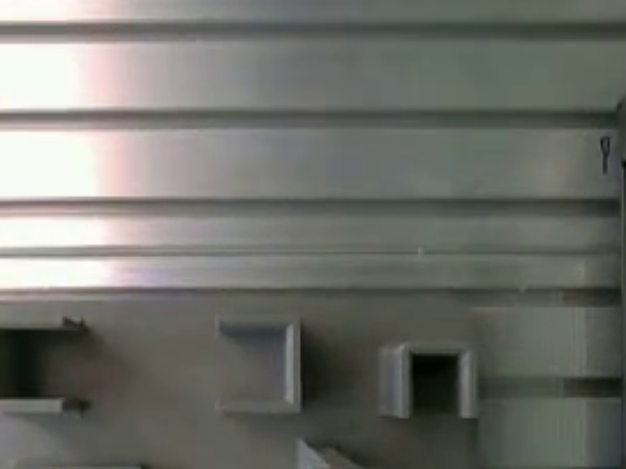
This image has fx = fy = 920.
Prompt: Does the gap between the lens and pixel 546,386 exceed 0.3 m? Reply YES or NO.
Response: YES

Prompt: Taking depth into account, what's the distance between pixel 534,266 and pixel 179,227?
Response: Roughly 15.9 cm

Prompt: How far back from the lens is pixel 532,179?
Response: Roughly 42.2 cm

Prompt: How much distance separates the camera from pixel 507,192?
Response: Roughly 42.0 cm

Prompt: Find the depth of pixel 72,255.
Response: Roughly 40.4 cm

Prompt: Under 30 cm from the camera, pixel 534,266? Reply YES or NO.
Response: NO

